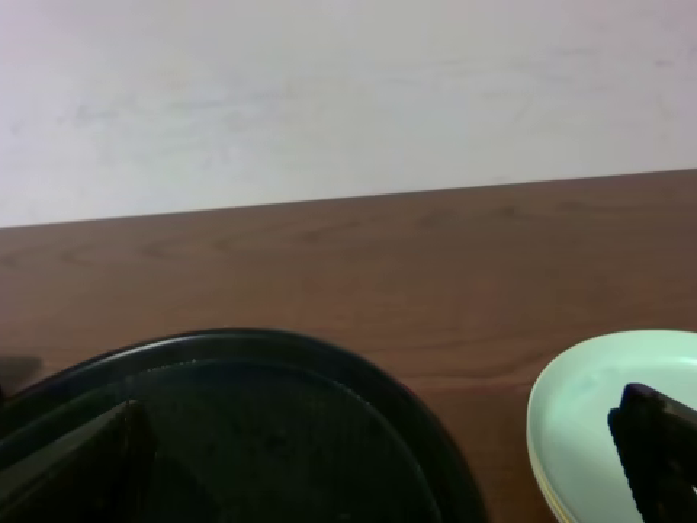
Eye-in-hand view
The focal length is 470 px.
Operator: Depth estimate for pixel (61, 313), please. Round it. Answer in a sentence.
Robot: The camera depth at pixel (61, 313) is 0.49m.
Operator: Checking: how far is pixel (671, 89) from my camera right now? Round it. Answer in a sentence.
Robot: Pixel (671, 89) has a depth from the camera of 0.52m.
Operator: Depth of pixel (331, 71) from the viewer? Round it. Answer in a sentence.
Robot: Pixel (331, 71) is at a depth of 0.55m.
Operator: Length of the straight line joining pixel (280, 429) and pixel (61, 313)? Round it. Answer in a sentence.
Robot: The segment joining pixel (280, 429) and pixel (61, 313) has a length of 0.31m.
Operator: need distance pixel (294, 378) to pixel (671, 89)
Round it. Answer in a sentence.
Robot: The segment joining pixel (294, 378) and pixel (671, 89) has a length of 0.53m.
